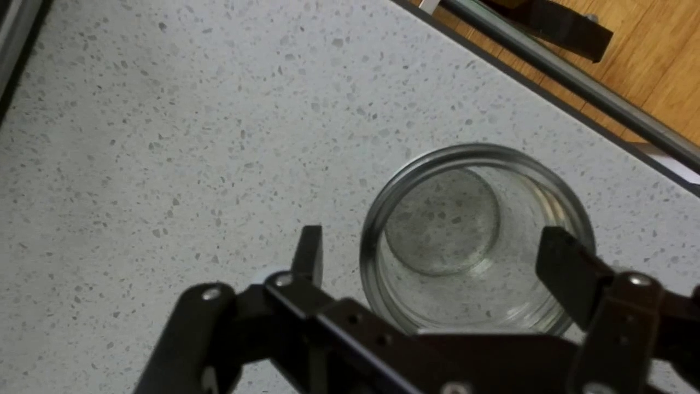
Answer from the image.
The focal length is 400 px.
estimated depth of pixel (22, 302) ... 8.9 in.
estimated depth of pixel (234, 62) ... 8.0 in.
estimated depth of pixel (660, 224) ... 8.6 in.
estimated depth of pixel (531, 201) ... 8.5 in.
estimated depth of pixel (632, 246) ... 8.7 in.
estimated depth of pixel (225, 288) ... 4.3 in.
